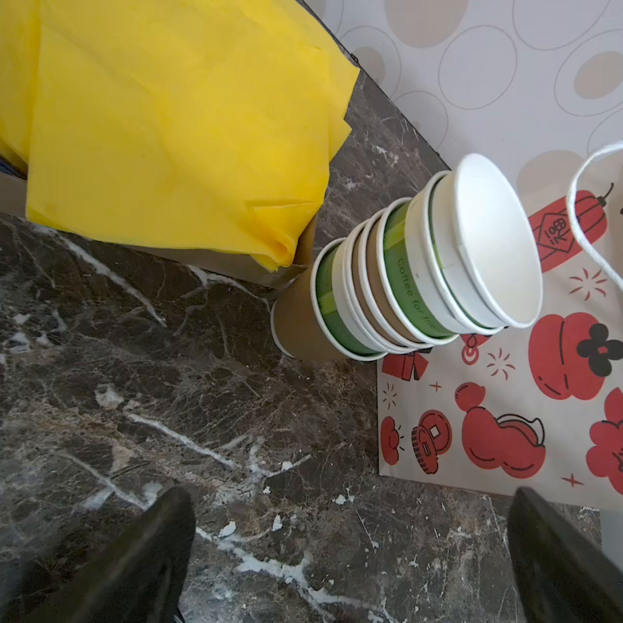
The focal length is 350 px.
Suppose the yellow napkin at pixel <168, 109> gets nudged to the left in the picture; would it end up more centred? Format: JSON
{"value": "no"}

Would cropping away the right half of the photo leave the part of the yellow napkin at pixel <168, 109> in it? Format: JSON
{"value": "yes"}

